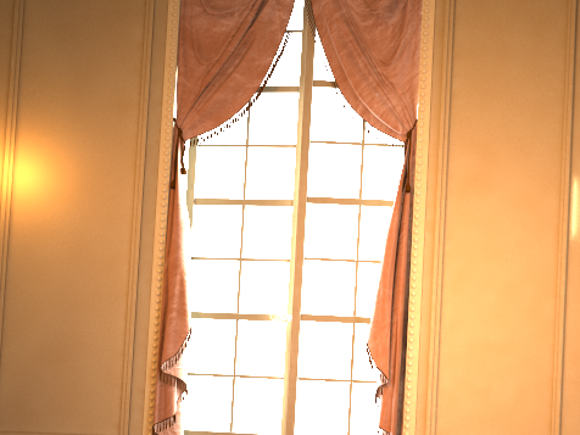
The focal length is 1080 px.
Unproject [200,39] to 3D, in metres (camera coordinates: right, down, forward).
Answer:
(-0.46, -0.92, 5.91)

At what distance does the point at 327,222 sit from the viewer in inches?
226

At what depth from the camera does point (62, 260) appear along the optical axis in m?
5.76

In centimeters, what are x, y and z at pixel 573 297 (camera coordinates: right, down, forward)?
(130, 36, 486)

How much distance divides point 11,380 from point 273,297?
140 centimetres

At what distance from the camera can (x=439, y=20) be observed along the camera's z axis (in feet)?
18.2

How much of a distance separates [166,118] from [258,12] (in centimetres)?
74

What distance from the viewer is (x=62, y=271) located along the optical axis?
575 cm

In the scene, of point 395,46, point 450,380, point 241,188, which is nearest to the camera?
point 450,380

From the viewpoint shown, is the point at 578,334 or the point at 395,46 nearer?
the point at 578,334

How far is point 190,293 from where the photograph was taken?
18.7 feet

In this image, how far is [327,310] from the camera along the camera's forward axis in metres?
5.66

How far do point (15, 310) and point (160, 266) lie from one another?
76 centimetres

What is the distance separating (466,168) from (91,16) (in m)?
2.15

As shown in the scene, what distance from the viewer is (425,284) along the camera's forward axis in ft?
17.5

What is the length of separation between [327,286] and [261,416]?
30.7 inches

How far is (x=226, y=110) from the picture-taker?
19.2ft

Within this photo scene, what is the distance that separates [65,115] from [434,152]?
194cm

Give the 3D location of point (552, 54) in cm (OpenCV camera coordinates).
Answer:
(125, -78, 515)

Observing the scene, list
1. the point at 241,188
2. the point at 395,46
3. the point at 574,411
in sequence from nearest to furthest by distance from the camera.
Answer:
the point at 574,411 < the point at 395,46 < the point at 241,188

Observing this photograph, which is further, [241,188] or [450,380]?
[241,188]

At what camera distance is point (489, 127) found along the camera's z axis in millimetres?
5291
